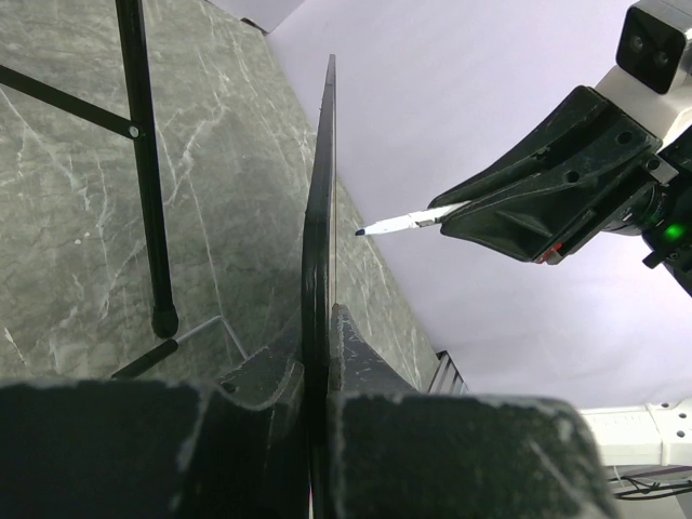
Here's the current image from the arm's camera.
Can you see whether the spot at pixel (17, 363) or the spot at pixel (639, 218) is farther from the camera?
spot at pixel (639, 218)
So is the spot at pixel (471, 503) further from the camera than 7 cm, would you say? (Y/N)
N
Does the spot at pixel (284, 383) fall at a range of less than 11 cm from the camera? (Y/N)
Y
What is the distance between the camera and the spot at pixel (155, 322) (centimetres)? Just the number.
32.6
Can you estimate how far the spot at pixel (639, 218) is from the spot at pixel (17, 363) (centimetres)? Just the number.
42.4
